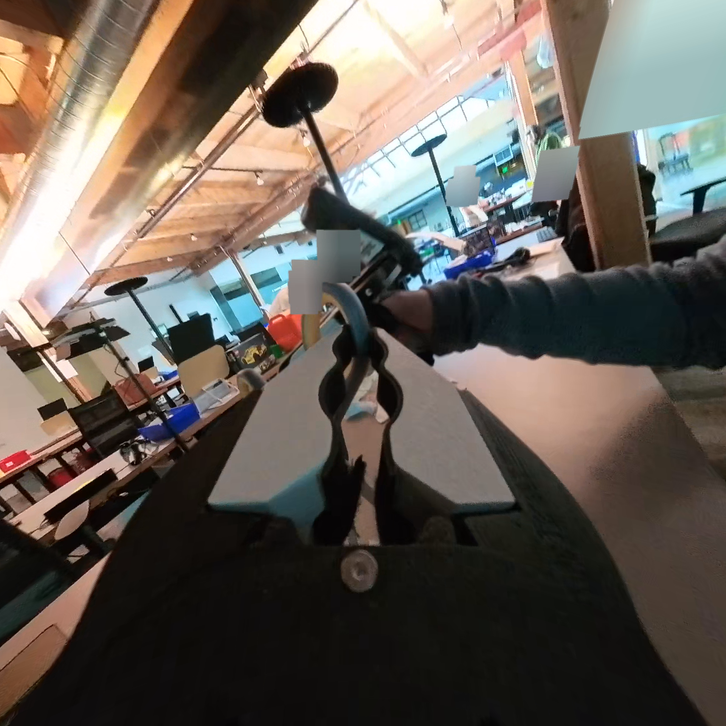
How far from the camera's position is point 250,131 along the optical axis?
4458 mm

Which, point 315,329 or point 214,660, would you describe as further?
point 315,329

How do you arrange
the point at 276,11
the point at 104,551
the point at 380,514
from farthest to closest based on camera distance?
the point at 276,11 → the point at 104,551 → the point at 380,514

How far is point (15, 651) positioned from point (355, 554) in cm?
63.8

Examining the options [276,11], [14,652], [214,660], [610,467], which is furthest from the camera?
[276,11]

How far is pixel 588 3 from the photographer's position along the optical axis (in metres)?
1.11

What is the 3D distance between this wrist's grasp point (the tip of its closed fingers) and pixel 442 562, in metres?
0.11

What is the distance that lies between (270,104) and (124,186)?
268.8 cm

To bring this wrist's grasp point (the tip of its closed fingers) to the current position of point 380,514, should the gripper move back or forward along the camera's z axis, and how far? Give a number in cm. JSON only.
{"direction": "forward", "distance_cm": 17.3}

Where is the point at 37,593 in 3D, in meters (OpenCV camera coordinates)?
(-0.960, 0.680, 0.897)

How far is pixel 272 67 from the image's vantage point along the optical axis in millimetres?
3129

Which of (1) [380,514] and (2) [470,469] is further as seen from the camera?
(1) [380,514]

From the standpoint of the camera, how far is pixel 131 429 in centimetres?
346.3

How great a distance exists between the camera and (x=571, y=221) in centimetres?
194.6

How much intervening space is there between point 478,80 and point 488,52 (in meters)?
0.33

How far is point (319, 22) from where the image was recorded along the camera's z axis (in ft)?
9.72

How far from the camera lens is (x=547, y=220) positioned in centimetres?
360.2

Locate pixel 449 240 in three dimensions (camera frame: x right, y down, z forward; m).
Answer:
(0.616, -0.872, 2.170)

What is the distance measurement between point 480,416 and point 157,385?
5.12m

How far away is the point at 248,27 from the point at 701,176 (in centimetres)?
539.1

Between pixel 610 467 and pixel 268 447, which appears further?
pixel 610 467

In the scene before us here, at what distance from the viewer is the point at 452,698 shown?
1.50 inches

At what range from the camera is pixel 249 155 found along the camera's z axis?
15.791 feet

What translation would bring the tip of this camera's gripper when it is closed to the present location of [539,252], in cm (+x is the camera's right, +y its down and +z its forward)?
(82.8, -50.4, 127.9)

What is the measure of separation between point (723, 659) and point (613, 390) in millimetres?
252

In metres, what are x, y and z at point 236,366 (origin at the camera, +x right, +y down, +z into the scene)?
(-0.863, 0.025, 2.083)

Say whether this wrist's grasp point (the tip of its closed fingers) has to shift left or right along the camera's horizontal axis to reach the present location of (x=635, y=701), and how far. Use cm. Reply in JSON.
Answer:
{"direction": "right", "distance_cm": 3.4}
